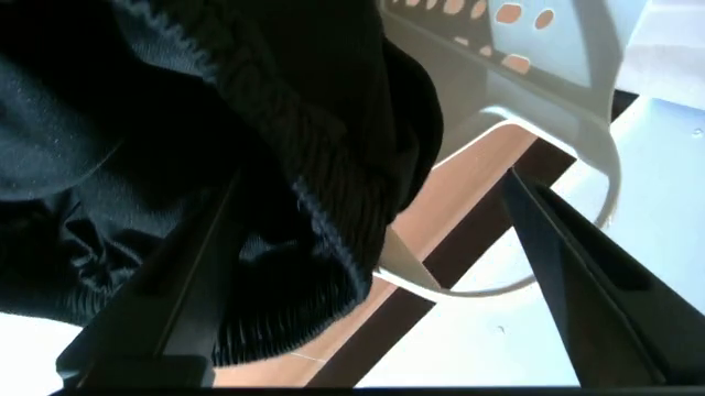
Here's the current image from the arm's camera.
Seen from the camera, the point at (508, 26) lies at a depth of 279 mm.
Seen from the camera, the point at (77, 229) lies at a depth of 155 mm.
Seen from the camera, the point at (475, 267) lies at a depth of 661 mm.
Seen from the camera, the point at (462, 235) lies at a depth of 707 mm.
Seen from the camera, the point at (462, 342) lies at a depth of 619 mm.
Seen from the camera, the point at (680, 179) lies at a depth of 496 mm.
